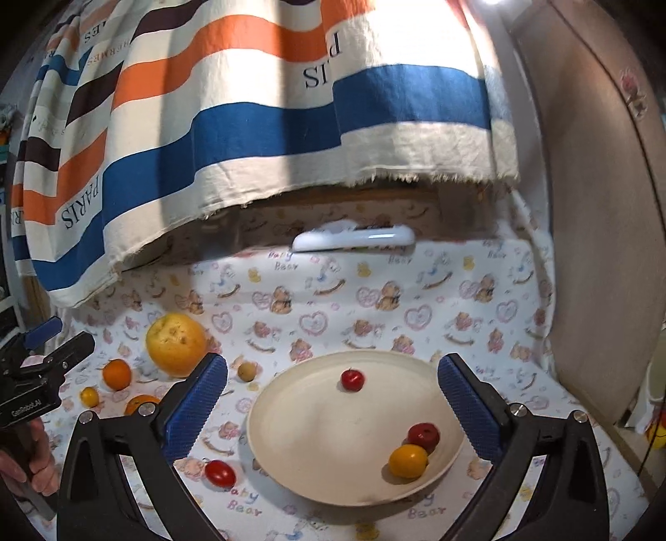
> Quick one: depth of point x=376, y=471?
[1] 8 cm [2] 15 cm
[2] 15 cm
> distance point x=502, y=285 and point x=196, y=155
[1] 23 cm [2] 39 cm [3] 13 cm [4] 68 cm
[2] 39 cm
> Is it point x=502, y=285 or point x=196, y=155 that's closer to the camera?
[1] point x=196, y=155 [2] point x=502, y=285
[1] point x=196, y=155
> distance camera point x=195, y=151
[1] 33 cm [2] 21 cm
[2] 21 cm
